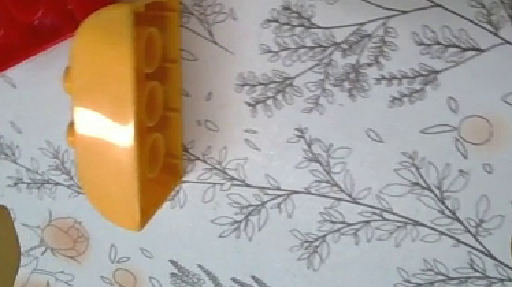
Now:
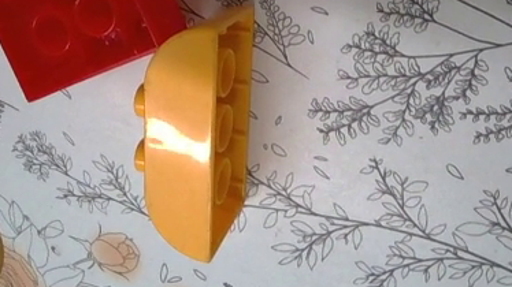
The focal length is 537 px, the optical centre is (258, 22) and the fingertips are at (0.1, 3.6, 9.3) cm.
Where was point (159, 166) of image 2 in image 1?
[88, 141]
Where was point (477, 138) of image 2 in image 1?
[391, 102]
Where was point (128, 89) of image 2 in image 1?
[59, 71]
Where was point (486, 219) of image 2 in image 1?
[407, 180]
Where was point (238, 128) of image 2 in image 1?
[171, 106]
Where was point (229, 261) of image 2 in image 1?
[172, 238]
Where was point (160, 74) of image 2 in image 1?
[82, 52]
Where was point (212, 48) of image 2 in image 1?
[128, 23]
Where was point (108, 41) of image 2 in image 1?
[39, 26]
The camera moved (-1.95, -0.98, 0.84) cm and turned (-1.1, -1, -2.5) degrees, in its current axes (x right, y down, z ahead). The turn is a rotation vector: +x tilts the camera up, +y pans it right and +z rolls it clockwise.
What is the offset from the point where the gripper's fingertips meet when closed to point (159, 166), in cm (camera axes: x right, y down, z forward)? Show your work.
Match in image 1: (88, 141)
Lens distortion: small
Without the rotation = (88, 141) rotated by (1.1, 1, 2.5) degrees = (94, 122)
Parallax in x = 94 − 159 = -65 px
Pixels from centre = 94 − 258 = -164 px
Depth = (focal length × move right − pixels from centre × move ahead) / parallax = (537 × (-1.95) − (-164) × 0.84) / (-65) = (-1047.15 − (-137.76)) / (-65) = -909.39 / (-65) = 14.0 cm
Right of the camera = (x − centre x) × depth / focal length = (159 − 258) × 14.0 / 537 = -2.6 cm
Down from the camera = (y − centre y) × depth / focal length = (166 − 22) × 14.0 / 537 = 3.8 cm
From the fingertips = (right, down, depth) − fingertips = (-2.6, 3.8, 14.0) − (0.1, 3.6, 9.3) = (-2.7, 0.2, 4.7) cm
Would the fingertips close on that exact spot? no
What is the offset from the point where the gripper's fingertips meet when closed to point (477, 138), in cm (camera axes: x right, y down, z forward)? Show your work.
Match in image 1: (391, 102)
Lens distortion: small
Without the rotation = (391, 102) rotated by (1.1, 1, 2.5) degrees = (397, 98)
Parallax in x = 397 − 477 = -80 px
Pixels from centre = 397 − 258 = 139 px
Depth = (focal length × move right − pixels from centre × move ahead) / parallax = (537 × (-1.95) − 139 × 0.84) / (-80) = (-1047.15 − 116.76) / (-80) = -1163.91 / (-80) = 14.5 cm
Right of the camera = (x − centre x) × depth / focal length = (477 − 258) × 14.5 / 537 = 5.9 cm
Down from the camera = (y − centre y) × depth / focal length = (138 − 22) × 14.5 / 537 = 3.1 cm
From the fingertips = (right, down, depth) − fingertips = (5.9, 3.1, 14.5) − (0.1, 3.6, 9.3) = (5.8, -0.5, 5.2) cm
Would the fingertips close on that exact spot? no
